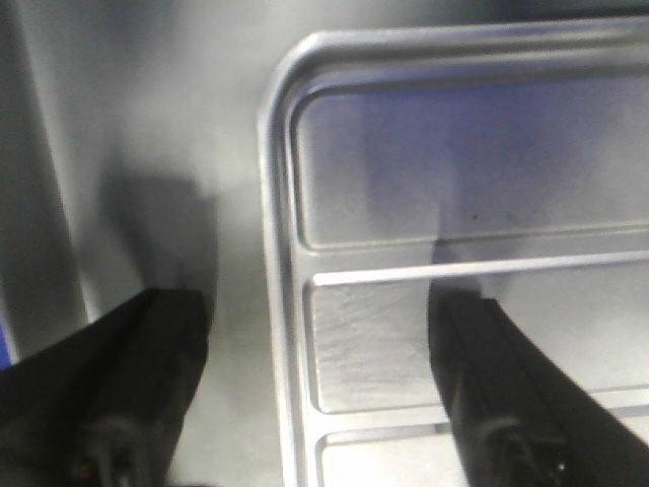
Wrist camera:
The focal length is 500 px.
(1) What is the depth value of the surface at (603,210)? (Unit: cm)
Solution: 11.7 centimeters
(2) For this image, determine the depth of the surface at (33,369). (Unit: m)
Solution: 0.080 meters
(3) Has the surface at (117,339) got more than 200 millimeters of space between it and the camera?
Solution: no
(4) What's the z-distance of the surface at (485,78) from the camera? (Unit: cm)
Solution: 10.7 centimeters
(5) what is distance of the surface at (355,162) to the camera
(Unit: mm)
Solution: 111 millimeters
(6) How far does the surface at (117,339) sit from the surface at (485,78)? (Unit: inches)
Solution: 3.6 inches
